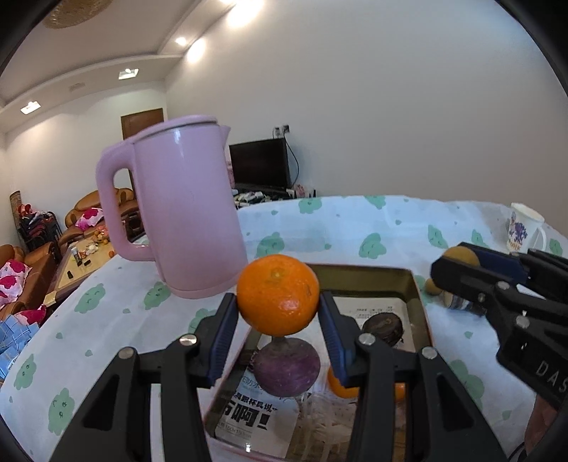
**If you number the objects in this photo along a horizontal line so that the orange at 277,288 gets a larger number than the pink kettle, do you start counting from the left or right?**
left

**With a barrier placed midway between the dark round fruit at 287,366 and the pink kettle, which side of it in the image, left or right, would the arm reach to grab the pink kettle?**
left

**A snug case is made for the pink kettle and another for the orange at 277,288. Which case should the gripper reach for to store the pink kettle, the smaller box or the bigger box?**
the bigger box

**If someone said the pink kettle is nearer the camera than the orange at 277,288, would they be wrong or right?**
wrong

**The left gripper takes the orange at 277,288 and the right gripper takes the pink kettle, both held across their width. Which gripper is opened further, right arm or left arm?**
right arm

